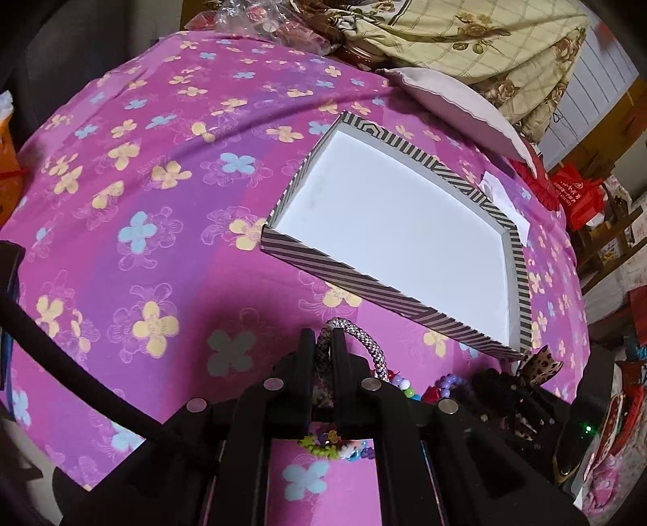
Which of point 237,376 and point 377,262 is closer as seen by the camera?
point 237,376

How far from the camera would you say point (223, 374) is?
15.8cm

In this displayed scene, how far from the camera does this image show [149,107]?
0.238 meters

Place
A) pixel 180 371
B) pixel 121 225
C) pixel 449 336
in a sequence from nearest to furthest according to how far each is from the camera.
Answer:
pixel 180 371 → pixel 121 225 → pixel 449 336

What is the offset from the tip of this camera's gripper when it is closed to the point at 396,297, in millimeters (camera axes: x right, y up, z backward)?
(58, 15, -61)

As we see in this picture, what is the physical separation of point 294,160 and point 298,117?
100 mm

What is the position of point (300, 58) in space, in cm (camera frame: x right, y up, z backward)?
(-5.5, 50.7, -42.8)

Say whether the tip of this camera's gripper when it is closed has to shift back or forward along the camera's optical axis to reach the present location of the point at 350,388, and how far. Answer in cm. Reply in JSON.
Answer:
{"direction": "back", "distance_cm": 5.0}

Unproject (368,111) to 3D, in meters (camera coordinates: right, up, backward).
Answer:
(0.080, 0.291, -0.380)

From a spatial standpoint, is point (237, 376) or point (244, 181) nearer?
point (237, 376)

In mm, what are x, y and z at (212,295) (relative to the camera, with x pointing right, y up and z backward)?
(-86, -19, -179)

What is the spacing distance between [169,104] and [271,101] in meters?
0.159

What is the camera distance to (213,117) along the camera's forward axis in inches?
9.32

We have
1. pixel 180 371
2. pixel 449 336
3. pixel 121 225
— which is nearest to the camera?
pixel 180 371

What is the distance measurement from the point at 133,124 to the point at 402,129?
441 mm

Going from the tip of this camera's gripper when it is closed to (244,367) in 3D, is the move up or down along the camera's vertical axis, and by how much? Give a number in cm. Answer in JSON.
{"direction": "down", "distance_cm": 3.5}

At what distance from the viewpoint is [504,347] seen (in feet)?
0.674

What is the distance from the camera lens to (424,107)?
450mm

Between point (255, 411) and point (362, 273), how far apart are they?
5.22 inches

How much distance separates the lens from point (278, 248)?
192 millimetres

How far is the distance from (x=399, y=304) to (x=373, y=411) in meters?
0.141

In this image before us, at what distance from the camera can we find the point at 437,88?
351mm

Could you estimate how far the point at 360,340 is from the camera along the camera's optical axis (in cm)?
15.4

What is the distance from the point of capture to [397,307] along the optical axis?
207 millimetres

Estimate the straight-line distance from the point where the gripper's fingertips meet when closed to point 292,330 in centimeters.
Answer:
6.3

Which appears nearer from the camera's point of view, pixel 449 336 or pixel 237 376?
pixel 237 376

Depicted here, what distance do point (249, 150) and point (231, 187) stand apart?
62 mm
